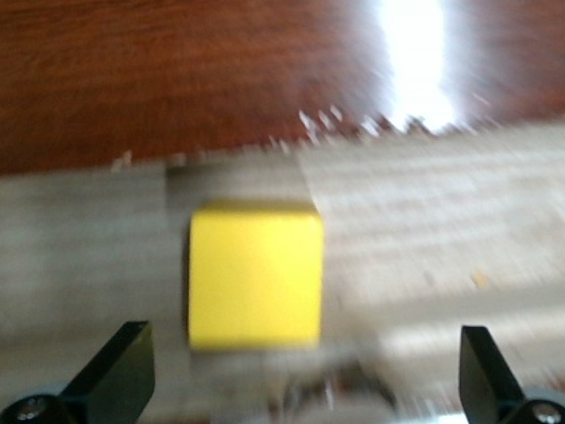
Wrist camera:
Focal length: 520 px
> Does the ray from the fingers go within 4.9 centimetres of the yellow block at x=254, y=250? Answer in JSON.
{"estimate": true}
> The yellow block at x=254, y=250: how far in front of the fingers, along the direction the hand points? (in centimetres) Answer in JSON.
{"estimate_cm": 4.2}
